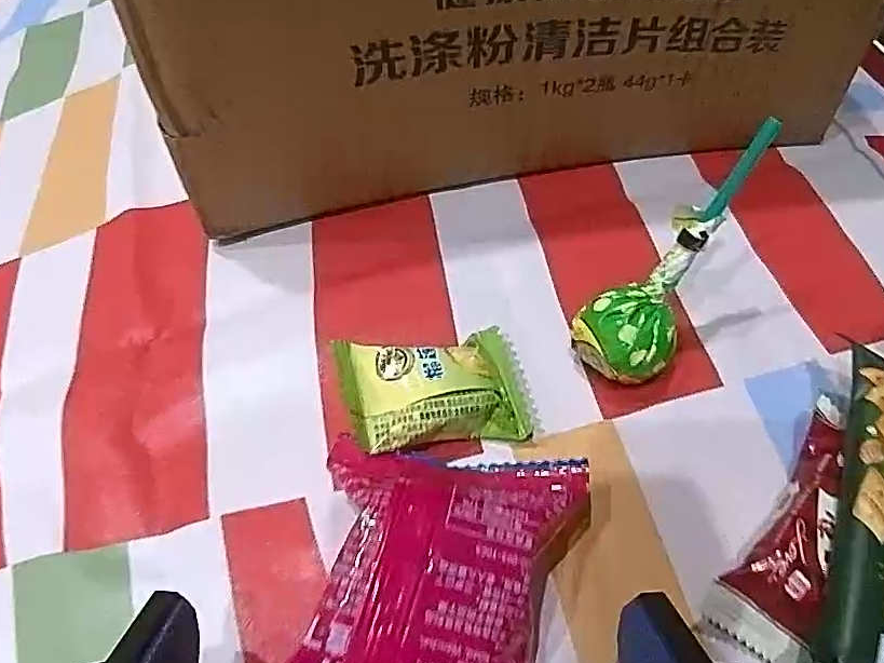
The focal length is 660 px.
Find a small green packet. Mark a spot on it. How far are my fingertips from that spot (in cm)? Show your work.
Where the fingertips would meet: at (406, 599), depth ~ 13.1 cm
Small green packet: at (427, 394), depth ~ 15.3 cm
Forward = object depth - fingertip depth = 15.3 - 13.1 = 2.2 cm
Right of the fingertips ~ 0.5 cm
Down from the fingertips ~ -4.2 cm
Straight-line distance = sqrt(forward**2 + right**2 + down**2) = sqrt(2.2**2 + 0.5**2 + (-4.2)**2) = 4.8 cm
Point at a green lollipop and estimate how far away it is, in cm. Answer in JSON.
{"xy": [627, 335], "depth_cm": 14.8}
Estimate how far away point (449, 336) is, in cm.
17.6
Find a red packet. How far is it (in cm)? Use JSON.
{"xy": [784, 557], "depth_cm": 12.4}
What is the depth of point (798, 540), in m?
0.12
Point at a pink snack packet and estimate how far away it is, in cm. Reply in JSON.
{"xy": [438, 622], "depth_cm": 11.9}
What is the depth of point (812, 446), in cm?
14.4
